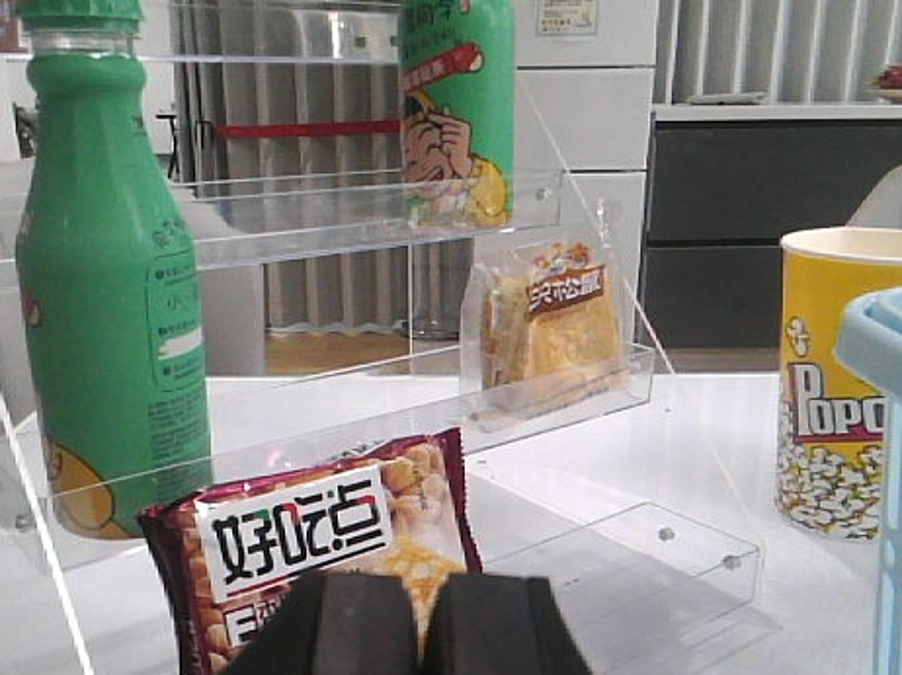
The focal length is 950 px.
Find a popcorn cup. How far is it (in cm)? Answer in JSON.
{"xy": [828, 459], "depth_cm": 58.4}
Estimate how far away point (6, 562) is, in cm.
58.2
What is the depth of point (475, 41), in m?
0.507
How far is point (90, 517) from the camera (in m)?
0.373
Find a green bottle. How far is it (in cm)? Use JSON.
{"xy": [104, 248], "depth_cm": 34.3}
